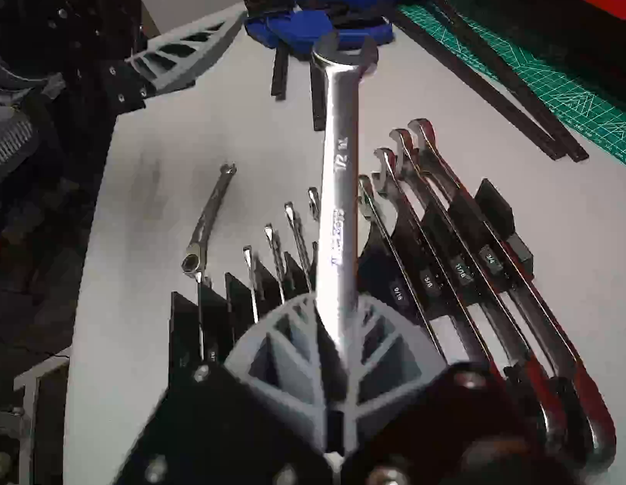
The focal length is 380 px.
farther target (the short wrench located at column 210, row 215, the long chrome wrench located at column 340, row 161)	The short wrench
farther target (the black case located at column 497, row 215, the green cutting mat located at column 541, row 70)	The green cutting mat
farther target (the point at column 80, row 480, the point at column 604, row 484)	The point at column 80, row 480
